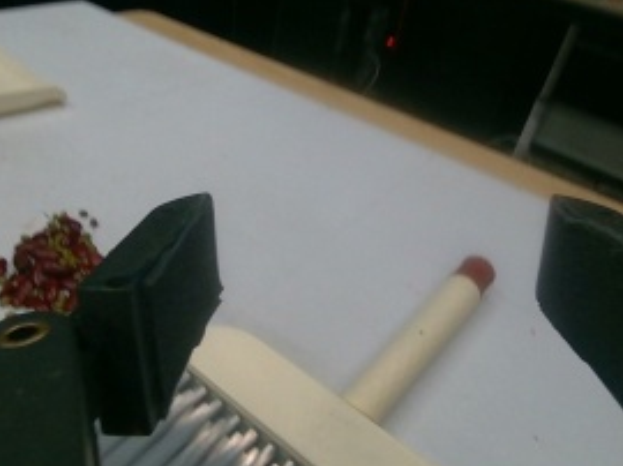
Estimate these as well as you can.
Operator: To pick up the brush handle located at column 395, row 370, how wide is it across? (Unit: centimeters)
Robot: The brush handle located at column 395, row 370: about 2.1 centimeters.
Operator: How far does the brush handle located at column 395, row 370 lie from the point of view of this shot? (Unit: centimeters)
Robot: Close to 24.9 centimeters.
